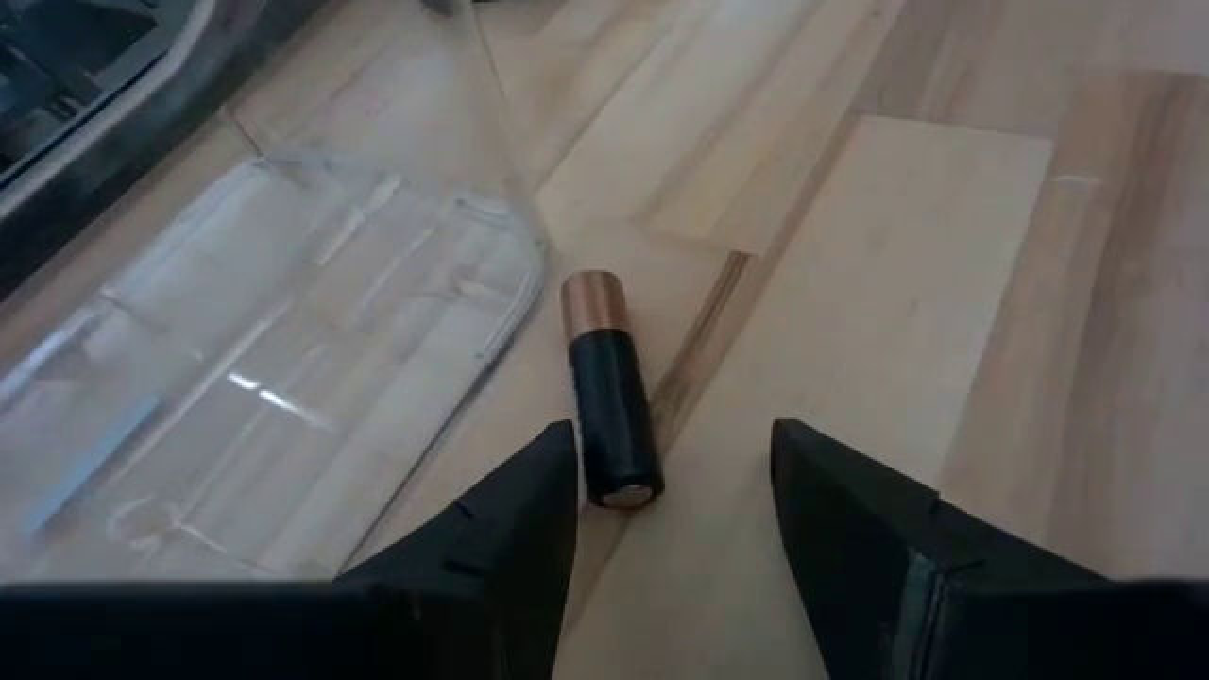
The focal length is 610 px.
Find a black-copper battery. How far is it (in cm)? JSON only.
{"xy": [613, 386], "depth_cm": 11.7}
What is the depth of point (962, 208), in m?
0.129
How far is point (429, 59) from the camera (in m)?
0.223
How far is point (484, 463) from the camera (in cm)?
12.4
